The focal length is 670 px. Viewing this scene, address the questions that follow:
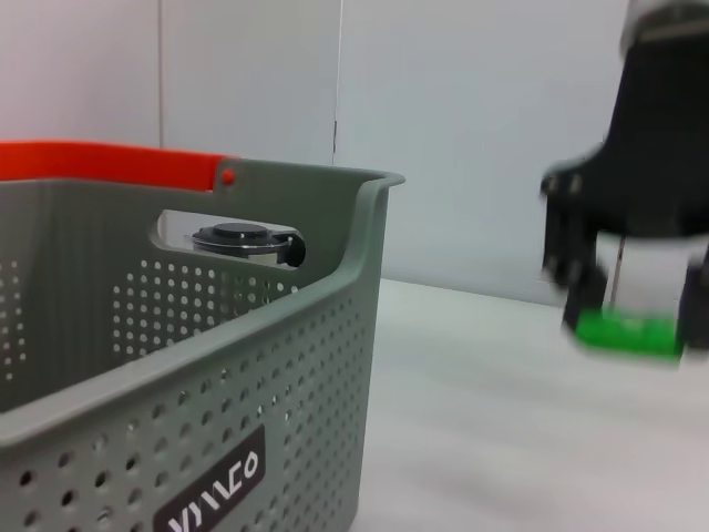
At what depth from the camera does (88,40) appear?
0.511 metres

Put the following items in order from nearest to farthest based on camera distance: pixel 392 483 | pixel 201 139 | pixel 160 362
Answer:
pixel 160 362 < pixel 392 483 < pixel 201 139

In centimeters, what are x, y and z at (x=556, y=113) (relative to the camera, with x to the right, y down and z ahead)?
(25.0, -18.8, 81.3)

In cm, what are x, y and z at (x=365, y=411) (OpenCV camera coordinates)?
(0.9, 7.4, 35.4)

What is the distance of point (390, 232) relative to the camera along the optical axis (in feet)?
3.070

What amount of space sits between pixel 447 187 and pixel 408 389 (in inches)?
15.38

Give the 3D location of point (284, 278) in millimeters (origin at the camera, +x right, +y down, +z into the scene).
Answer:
(-38, 5, 406)

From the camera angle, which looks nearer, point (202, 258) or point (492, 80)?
point (202, 258)

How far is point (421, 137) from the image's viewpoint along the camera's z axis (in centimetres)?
89.2

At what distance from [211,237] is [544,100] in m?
0.466

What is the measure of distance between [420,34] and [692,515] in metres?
0.651

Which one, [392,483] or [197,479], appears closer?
[197,479]

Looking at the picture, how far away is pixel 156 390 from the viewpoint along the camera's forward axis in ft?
0.605

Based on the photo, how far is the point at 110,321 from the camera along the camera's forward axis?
455 mm

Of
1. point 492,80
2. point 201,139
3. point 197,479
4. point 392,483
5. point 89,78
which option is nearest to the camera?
point 197,479

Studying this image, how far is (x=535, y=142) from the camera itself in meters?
0.829

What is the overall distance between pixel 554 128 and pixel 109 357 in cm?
59.1

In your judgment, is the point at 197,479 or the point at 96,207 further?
the point at 96,207

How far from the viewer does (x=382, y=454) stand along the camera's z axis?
0.460 meters

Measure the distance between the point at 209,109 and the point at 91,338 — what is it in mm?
291

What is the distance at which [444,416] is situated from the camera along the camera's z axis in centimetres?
52.5

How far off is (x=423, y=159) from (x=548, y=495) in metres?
0.555

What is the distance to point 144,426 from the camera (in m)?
0.183
